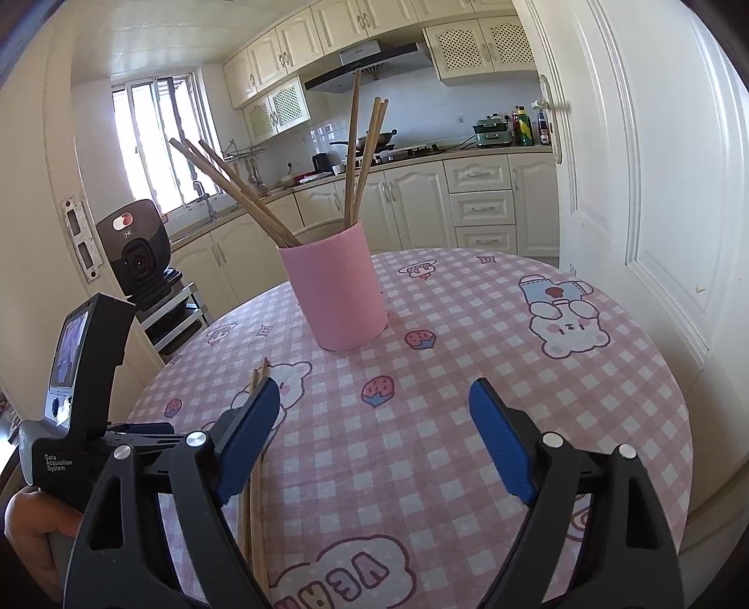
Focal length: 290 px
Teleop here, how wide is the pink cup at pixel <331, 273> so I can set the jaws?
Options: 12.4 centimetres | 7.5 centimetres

7.5 centimetres

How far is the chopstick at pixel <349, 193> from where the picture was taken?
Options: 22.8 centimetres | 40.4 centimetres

22.8 centimetres

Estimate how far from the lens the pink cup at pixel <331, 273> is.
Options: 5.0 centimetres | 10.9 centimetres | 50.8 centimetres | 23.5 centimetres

23.5 centimetres

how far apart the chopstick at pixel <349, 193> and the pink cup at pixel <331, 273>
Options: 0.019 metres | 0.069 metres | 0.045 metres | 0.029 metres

0.069 metres

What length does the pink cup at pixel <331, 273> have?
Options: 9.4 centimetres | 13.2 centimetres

13.2 centimetres

